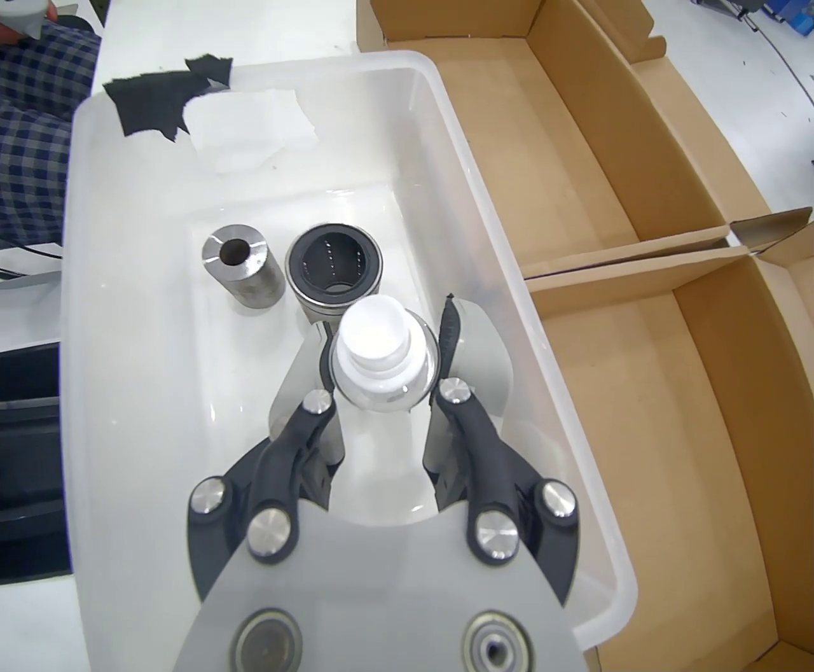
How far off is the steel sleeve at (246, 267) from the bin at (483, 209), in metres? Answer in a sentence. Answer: The steel sleeve at (246, 267) lies at a distance from the bin at (483, 209) of about 0.135 metres.
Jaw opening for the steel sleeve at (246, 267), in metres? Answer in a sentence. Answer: The true width of the steel sleeve at (246, 267) is 0.036 metres.
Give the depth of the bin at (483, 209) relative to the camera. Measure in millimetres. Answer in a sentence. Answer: From where the picture was taken, the bin at (483, 209) is about 148 millimetres away.
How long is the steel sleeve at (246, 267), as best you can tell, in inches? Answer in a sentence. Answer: Lengthwise, the steel sleeve at (246, 267) comes in at around 2.2 inches.
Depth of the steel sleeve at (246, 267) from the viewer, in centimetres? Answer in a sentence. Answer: Looking through the camera, the steel sleeve at (246, 267) is about 17.5 centimetres away.
